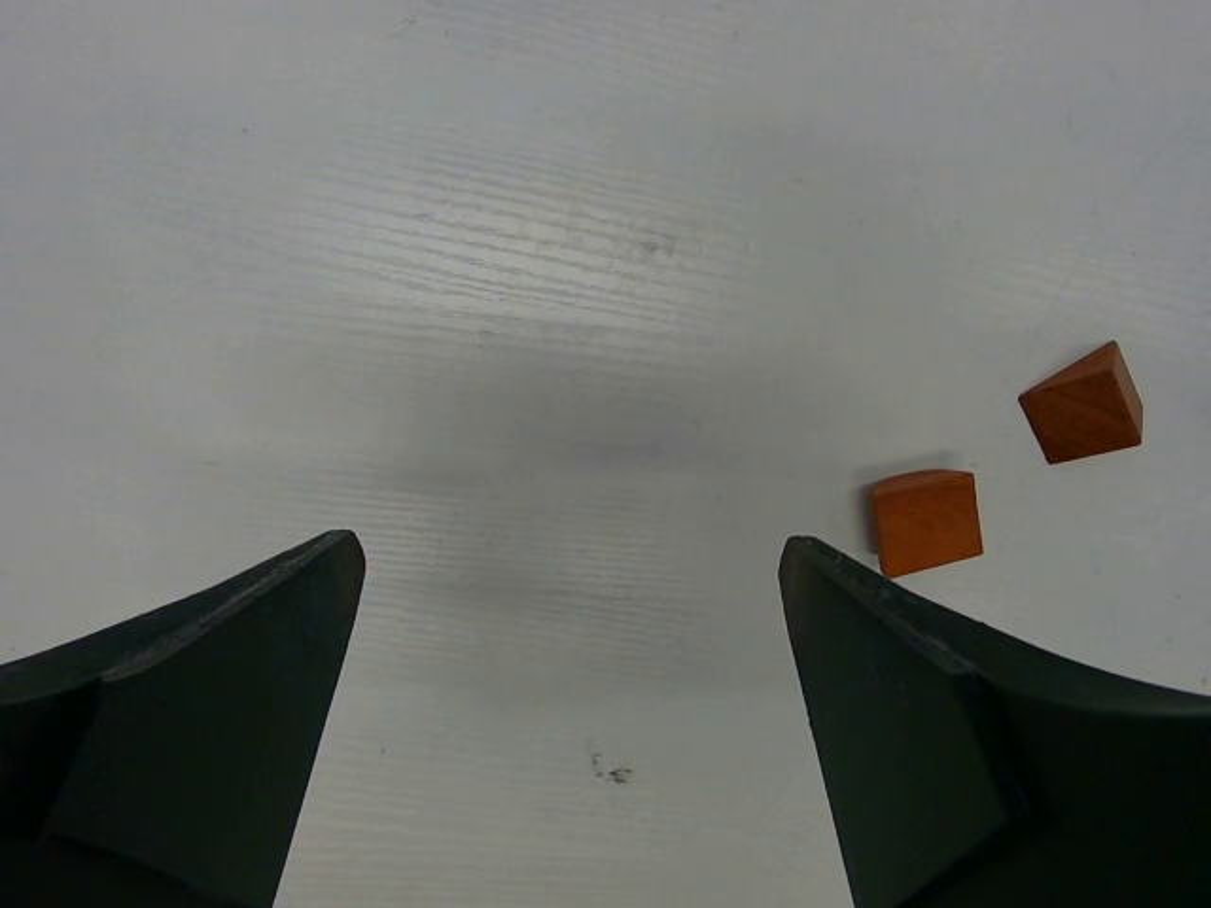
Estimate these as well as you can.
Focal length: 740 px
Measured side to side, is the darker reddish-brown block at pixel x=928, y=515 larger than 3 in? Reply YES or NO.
NO.

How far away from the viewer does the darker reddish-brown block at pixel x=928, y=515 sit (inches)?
9.6

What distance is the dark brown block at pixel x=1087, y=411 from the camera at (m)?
0.249

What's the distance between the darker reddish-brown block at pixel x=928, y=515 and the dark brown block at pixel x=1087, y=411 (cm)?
6.7

